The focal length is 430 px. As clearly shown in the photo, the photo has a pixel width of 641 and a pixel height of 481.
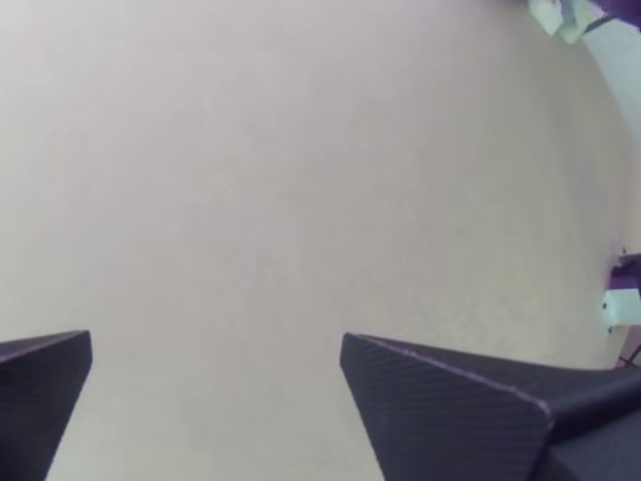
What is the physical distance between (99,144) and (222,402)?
0.168m

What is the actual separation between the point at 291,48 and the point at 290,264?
0.490 ft

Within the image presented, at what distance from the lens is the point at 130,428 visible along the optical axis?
0.683 ft

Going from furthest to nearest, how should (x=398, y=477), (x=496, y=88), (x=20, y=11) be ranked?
(x=496, y=88) > (x=20, y=11) > (x=398, y=477)

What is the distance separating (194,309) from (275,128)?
124mm

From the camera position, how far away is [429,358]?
0.078 metres

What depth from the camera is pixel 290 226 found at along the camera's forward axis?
0.263 m

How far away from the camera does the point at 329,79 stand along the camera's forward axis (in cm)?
28.9

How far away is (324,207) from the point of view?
0.275 m

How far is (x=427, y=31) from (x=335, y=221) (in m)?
0.204

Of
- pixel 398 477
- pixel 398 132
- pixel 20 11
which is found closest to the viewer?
pixel 398 477

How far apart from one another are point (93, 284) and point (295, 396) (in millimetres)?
139

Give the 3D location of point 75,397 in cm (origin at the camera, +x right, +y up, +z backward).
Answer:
(-5.8, -3.9, -8.7)

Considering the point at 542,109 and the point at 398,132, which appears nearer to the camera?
the point at 398,132

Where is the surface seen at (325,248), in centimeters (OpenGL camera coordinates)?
(0.3, -0.5, -27.2)

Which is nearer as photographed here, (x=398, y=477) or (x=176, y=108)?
(x=398, y=477)

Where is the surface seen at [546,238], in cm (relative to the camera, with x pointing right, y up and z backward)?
(22.7, 0.1, -38.3)

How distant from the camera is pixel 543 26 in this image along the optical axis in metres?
0.448

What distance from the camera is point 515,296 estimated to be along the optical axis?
0.352 metres

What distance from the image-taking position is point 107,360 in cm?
20.7

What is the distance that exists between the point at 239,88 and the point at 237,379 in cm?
18.1

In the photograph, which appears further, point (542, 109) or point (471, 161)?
point (542, 109)

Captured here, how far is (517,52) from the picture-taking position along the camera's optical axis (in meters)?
0.407
